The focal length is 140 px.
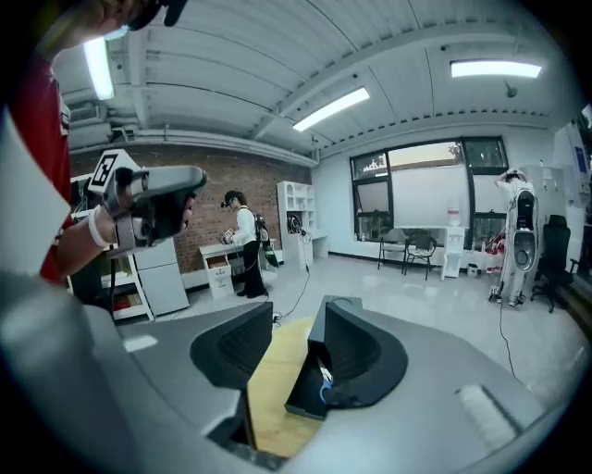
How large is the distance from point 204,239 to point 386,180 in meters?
3.820

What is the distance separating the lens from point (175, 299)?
139.3cm

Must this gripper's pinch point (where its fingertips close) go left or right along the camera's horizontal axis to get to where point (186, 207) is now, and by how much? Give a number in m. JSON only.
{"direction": "left", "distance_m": 0.157}

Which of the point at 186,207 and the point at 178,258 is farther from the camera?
the point at 178,258

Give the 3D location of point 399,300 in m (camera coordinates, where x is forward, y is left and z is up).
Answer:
(1.444, -1.289, -0.841)

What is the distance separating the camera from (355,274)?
7.747 ft

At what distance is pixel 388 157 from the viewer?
251.6 centimetres

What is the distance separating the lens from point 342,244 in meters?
3.460

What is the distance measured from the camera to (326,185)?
11.624 ft

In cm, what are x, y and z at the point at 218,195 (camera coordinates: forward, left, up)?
(226.4, 141.3, 68.9)

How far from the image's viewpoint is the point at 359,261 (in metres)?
2.984

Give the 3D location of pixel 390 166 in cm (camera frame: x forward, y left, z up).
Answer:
(253.6, -203.3, 148.4)

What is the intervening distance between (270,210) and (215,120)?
2.035m

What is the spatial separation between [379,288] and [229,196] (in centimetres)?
243.1

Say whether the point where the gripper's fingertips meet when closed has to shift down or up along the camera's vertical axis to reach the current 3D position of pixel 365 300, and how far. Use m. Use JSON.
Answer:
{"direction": "down", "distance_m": 0.798}

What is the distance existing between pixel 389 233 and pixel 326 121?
2485 millimetres

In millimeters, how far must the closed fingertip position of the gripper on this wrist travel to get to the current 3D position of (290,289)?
2136

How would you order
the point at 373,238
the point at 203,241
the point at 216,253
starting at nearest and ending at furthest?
the point at 216,253, the point at 203,241, the point at 373,238

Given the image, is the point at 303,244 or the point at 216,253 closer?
the point at 216,253

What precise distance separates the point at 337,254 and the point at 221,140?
11.679 ft

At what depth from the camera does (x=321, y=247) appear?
3449mm

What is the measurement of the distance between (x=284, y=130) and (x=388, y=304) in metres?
3.326

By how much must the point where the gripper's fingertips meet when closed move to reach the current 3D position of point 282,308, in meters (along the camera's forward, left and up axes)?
(1.504, 0.179, -0.876)

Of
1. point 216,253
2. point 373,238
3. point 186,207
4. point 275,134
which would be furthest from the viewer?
point 373,238

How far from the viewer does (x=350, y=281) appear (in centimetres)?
213.1

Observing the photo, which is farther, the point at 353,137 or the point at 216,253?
the point at 353,137

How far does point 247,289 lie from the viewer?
1.871 meters
